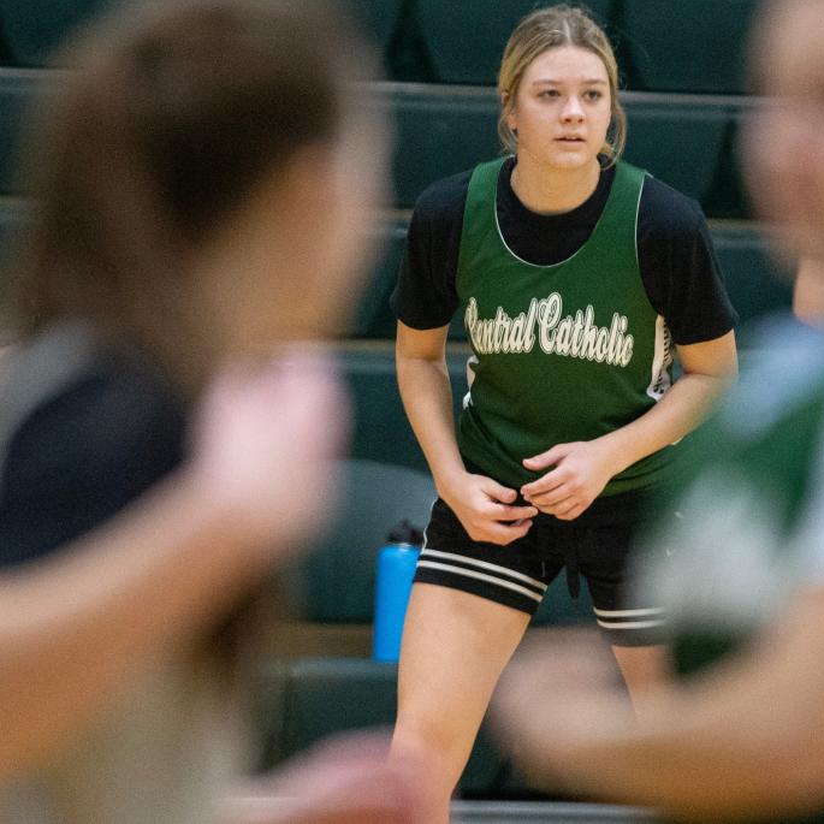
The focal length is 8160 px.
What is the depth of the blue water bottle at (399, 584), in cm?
1267.6
